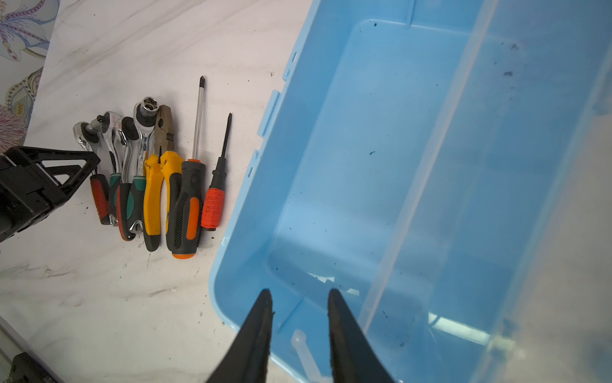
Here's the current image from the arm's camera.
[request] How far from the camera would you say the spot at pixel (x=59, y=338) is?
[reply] 30.9 cm, roughly.
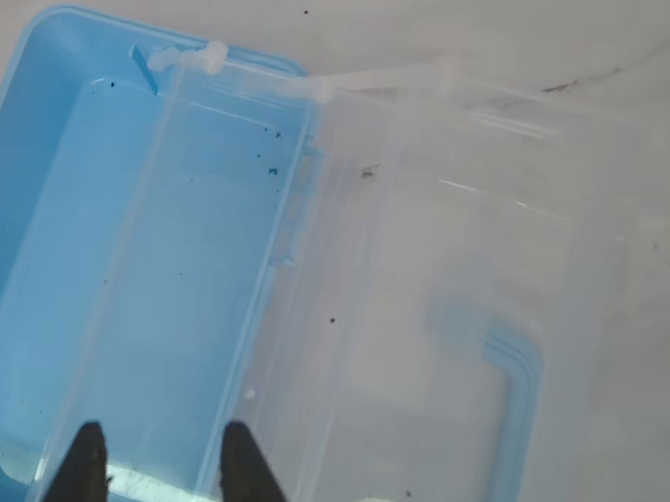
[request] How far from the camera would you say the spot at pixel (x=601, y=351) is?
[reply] 30.6 cm, roughly.
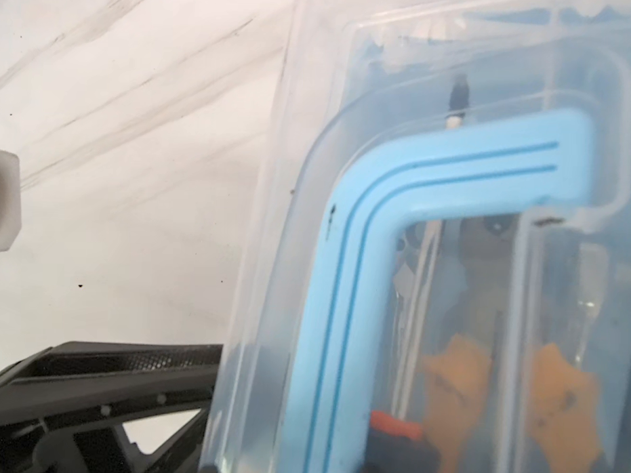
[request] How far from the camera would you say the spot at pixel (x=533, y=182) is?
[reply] 9.1 cm, roughly.
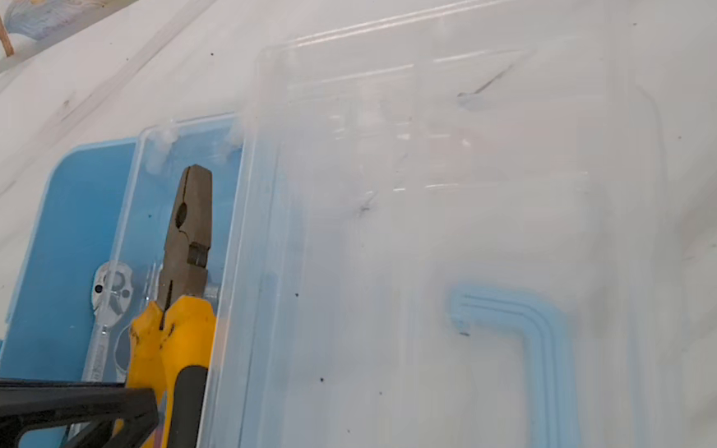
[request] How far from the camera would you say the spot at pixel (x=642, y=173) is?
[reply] 29.9 cm, roughly.
